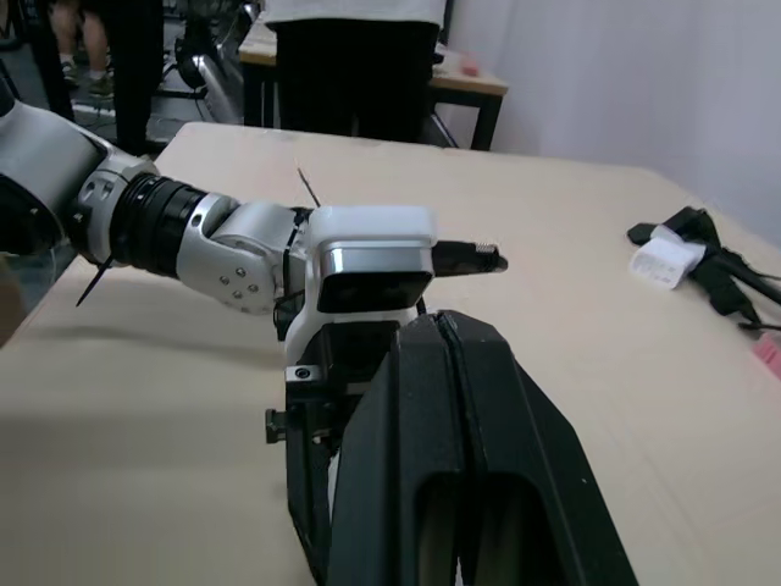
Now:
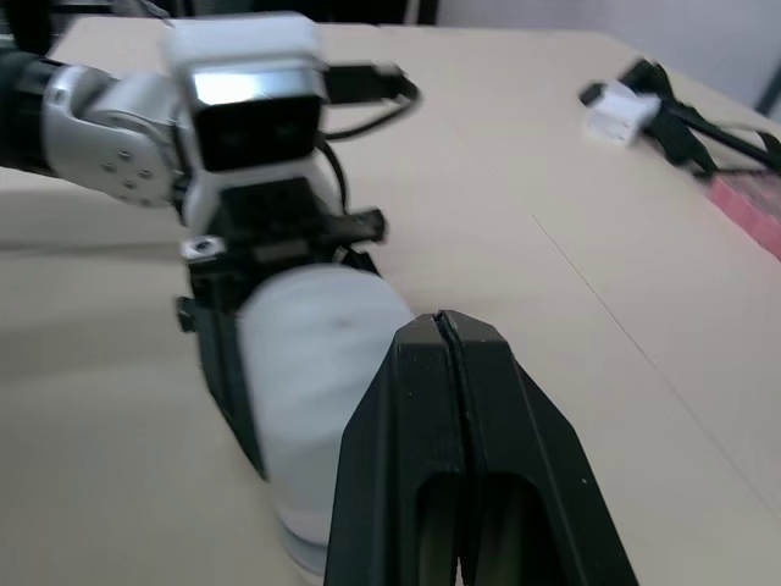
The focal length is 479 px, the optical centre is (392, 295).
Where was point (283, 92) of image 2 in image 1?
[400, 267]
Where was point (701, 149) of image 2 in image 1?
[745, 301]
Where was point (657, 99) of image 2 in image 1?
[702, 245]
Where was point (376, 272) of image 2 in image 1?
hidden
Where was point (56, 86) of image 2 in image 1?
[195, 211]
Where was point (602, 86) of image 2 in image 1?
[650, 226]
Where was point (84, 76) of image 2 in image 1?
[217, 203]
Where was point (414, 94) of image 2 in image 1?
[502, 265]
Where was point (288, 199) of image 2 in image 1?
[381, 341]
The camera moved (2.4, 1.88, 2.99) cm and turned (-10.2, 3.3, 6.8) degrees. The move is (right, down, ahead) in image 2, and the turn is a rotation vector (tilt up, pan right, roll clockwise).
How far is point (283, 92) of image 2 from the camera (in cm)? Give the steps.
Same point in image 1: (400, 267)
Lens distortion: small
Without the rotation = (400, 267) rotated by (10.2, -3.3, -6.8) degrees = (364, 181)
Parallax in y = 181 - 92 = 89 px
Pixels from centre = 181 - 295 = -114 px
Depth = (focal length × move down - pixels from centre × move ahead) / parallax = (479 × 1.88 - (-114) × 2.99) / 89 = (900.52 - (-340.86)) / 89 = 1241.38 / 89 = 13.9 cm
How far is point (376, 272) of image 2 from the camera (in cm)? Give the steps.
Same point in image 1: hidden, so can't triangulate
Depth ≈ 18.8 cm
